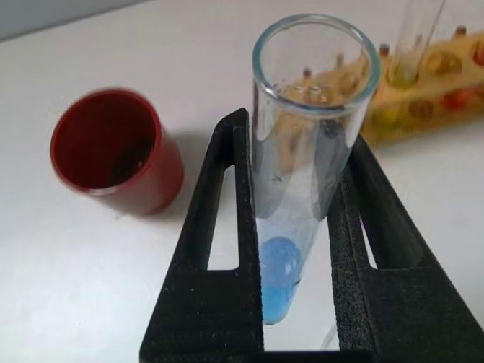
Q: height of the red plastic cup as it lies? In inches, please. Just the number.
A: 3.6
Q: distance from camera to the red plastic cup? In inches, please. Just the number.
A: 15.7
